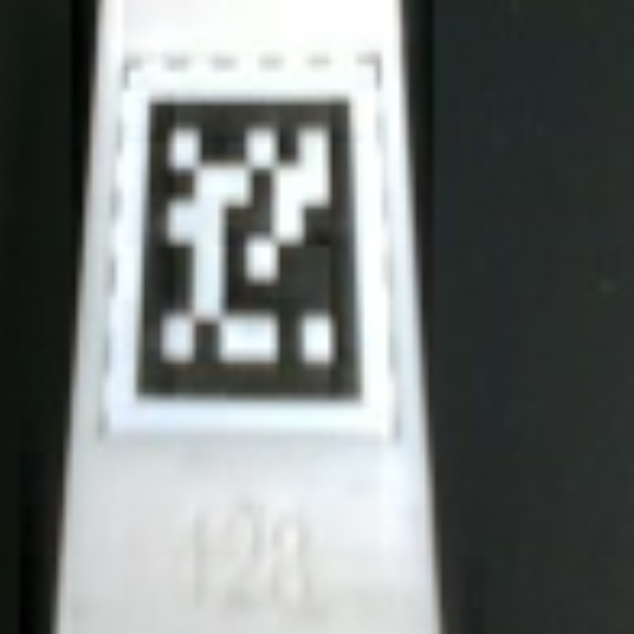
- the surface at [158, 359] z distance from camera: 3.5 in
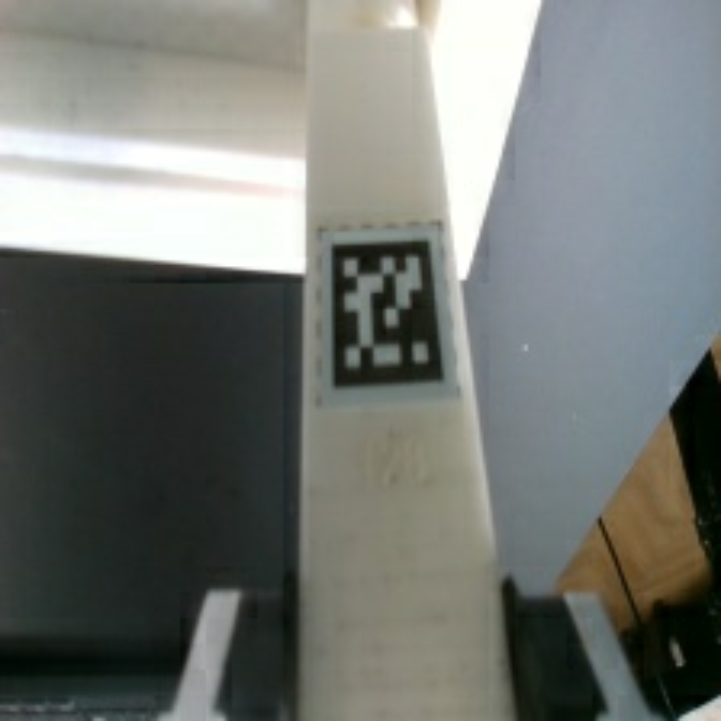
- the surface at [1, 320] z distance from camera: 9.1 in
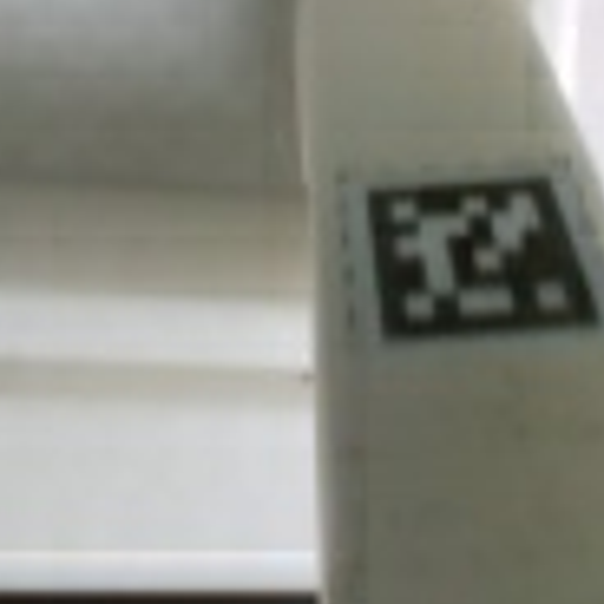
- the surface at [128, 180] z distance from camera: 7.6 in
